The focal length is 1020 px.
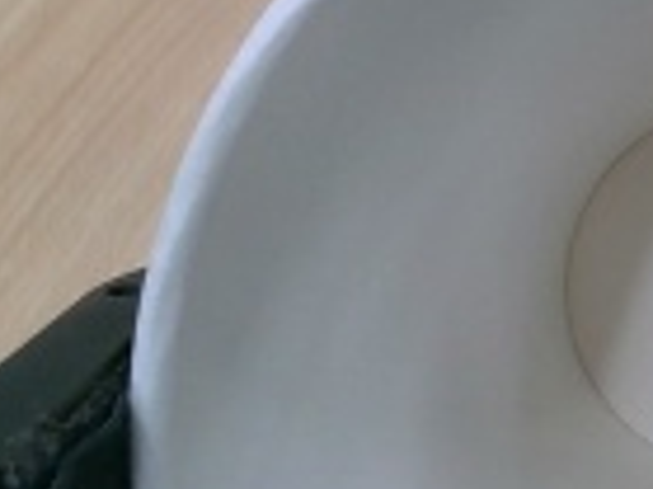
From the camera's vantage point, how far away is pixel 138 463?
75 mm

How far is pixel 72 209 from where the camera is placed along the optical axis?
21.8cm

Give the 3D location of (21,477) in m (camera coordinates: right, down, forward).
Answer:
(-0.018, 0.014, 0.068)

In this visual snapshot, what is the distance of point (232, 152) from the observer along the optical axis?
0.073m

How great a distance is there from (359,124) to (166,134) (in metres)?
0.142

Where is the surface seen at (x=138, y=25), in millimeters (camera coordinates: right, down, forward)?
(-37, -45, 229)

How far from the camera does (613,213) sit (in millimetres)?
140

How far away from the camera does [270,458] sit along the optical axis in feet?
0.277

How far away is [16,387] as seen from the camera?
0.250ft

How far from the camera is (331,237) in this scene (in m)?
0.087

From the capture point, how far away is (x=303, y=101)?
0.076 meters

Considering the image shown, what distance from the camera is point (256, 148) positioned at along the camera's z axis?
0.245 ft

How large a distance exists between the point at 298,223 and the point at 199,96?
0.473ft

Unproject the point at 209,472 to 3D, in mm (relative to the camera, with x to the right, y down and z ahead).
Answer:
(-8, 17, 79)
